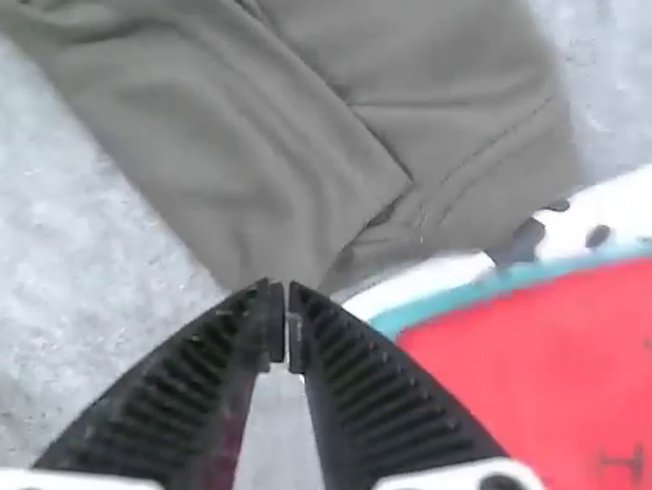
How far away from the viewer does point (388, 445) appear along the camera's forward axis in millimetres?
89

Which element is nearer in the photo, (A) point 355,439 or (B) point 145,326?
(A) point 355,439

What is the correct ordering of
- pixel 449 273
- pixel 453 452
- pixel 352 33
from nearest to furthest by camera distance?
pixel 453 452 → pixel 352 33 → pixel 449 273

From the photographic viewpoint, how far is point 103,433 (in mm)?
88

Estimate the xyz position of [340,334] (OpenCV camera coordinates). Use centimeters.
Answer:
(0.3, 1.8, 11.8)

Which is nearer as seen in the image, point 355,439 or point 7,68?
point 355,439

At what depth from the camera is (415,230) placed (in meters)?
0.221

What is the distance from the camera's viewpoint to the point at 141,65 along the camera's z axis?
0.189 meters

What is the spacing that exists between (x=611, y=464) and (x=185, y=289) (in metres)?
0.174

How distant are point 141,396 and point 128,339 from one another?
152mm

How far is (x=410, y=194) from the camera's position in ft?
0.704

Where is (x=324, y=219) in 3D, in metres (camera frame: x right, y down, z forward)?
(0.000, -0.009, 0.217)

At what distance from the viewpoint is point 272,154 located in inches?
8.06

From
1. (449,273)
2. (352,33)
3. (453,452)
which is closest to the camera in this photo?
(453,452)

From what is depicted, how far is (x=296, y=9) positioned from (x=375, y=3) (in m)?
0.025

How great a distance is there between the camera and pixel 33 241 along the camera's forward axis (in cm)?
21.7

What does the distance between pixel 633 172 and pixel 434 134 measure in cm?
7.0

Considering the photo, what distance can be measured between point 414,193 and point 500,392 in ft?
0.240

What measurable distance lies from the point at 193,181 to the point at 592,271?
0.455 feet

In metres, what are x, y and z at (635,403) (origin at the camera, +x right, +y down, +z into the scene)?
(0.108, 0.055, 0.211)

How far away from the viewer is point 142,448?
0.284 ft

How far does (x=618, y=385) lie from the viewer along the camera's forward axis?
0.675ft

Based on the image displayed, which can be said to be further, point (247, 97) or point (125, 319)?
point (125, 319)
